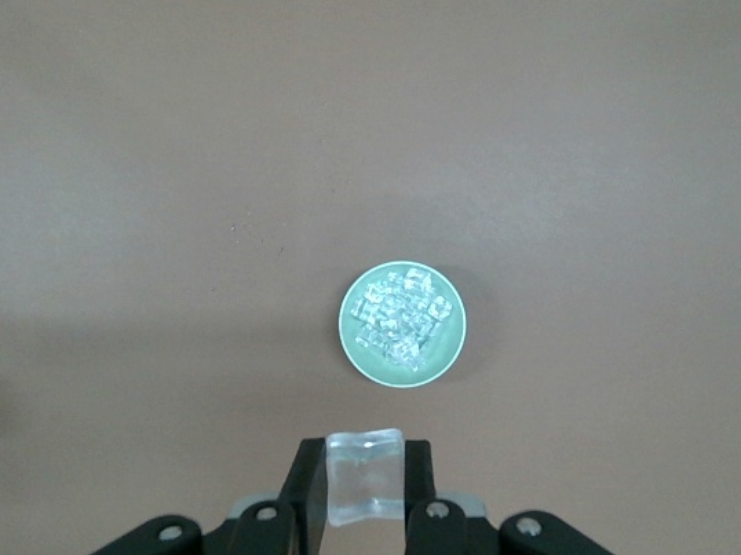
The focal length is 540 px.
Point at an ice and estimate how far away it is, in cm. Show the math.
Pixel: (364, 462)
Endpoints: (364, 432), (367, 517)
Span in the image = sqrt((367 - 364)**2 + (517 - 432)**2) = 85 px
True span ~ 2.4 cm
Distance from the camera = focal length * true span / span in the image = 540 * 2.4 / 85 = 15.2 cm
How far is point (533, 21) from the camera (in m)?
0.596
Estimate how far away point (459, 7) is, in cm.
59.8
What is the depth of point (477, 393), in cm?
61.8
